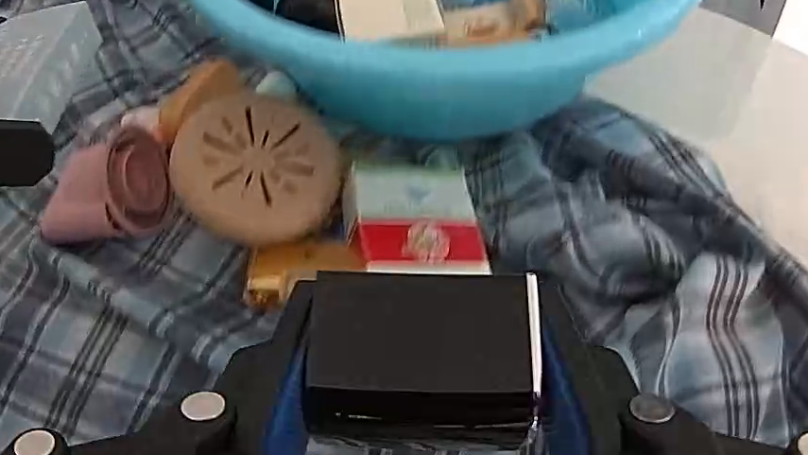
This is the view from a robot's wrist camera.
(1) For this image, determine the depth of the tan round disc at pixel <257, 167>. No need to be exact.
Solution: Around 26cm.
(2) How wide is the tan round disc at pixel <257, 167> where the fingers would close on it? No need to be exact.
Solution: I'd estimate 8cm.
